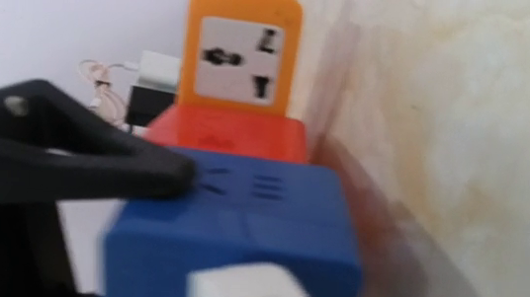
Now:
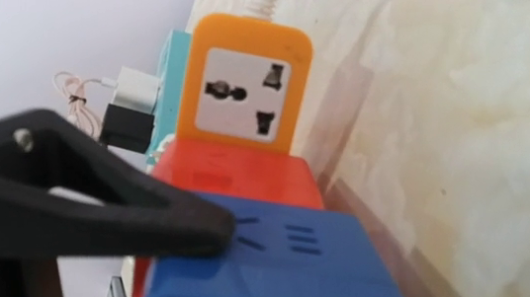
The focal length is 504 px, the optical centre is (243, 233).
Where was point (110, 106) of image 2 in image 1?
[133, 87]
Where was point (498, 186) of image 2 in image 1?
[461, 92]
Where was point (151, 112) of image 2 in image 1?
[175, 92]
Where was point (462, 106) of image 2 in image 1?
[429, 27]
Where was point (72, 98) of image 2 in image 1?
[97, 83]
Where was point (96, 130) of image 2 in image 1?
[121, 112]
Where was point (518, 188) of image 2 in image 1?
[477, 90]
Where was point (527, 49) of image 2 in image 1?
out of view
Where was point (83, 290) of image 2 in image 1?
hidden
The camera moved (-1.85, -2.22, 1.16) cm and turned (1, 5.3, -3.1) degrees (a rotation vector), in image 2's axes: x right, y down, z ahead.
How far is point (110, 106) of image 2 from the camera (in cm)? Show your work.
Match in image 1: (133, 87)
Lens distortion: small
With the camera's turn undone = (133, 87) rotated by (-1, -5.3, 3.1) degrees = (92, 86)
Parallax in y = 86 - 106 = -20 px
Pixels from centre = 86 - 233 = -147 px
Depth = (focal length · move down - pixels from centre · move ahead) / parallax = (504 · (-2.22) - (-147) · 1.16) / (-20) = (-1118.88 - (-170.52)) / (-20) = -948.36 / (-20) = 47.4 cm
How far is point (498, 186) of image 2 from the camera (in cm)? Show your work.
Match in image 1: (461, 92)
Lens distortion: too large to triangulate
Depth by eye ≈ 13.0 cm
